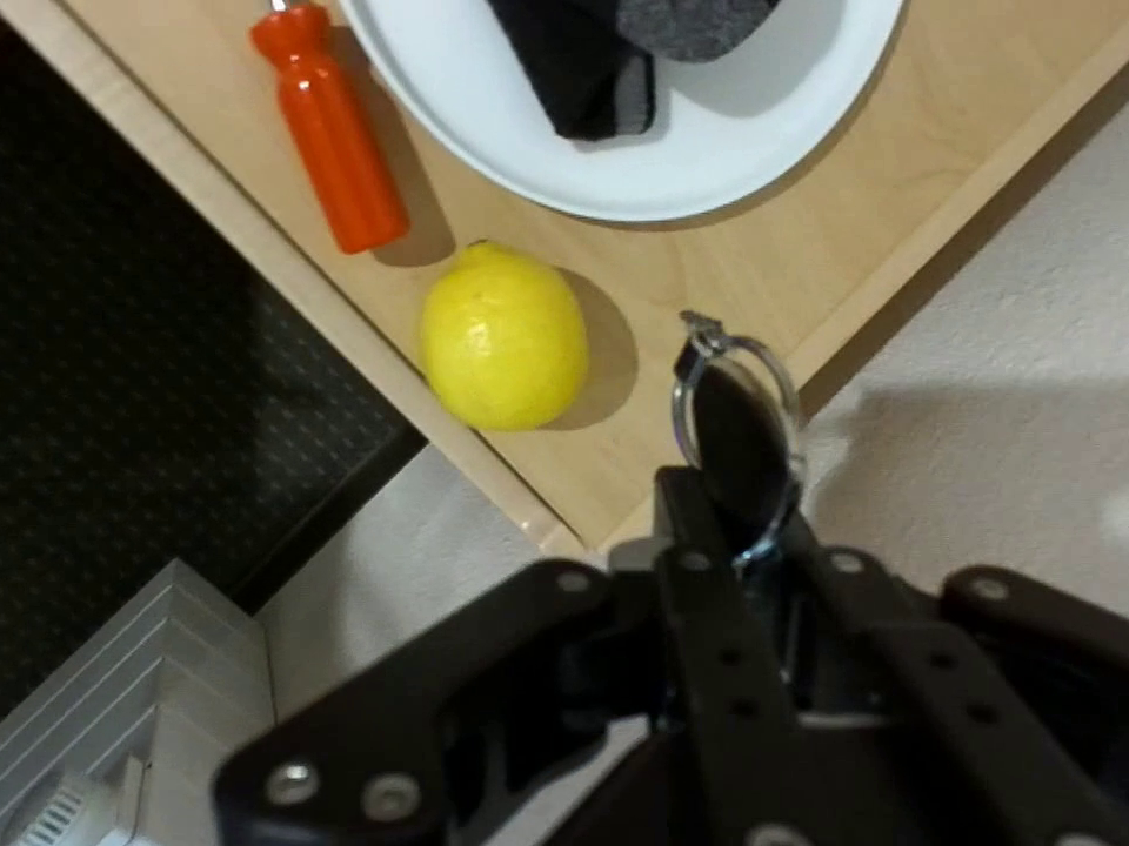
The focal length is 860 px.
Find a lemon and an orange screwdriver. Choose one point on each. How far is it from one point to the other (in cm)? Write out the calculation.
Lemon: pixel (505, 338), depth: about 32.1 cm
Orange screwdriver: pixel (338, 141), depth: about 31.1 cm
Offset in the image plane: about 9.2 cm
Depth offset = 32.1 - 31.1 = 1.0 cm
Distance = sqrt(offset in the image plane^2 + depth offset^2) = sqrt(9.2^2 + 1.0^2) = 9.3 cm
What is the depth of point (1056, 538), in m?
0.42
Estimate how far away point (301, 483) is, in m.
1.12
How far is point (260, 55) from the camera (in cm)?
31.8
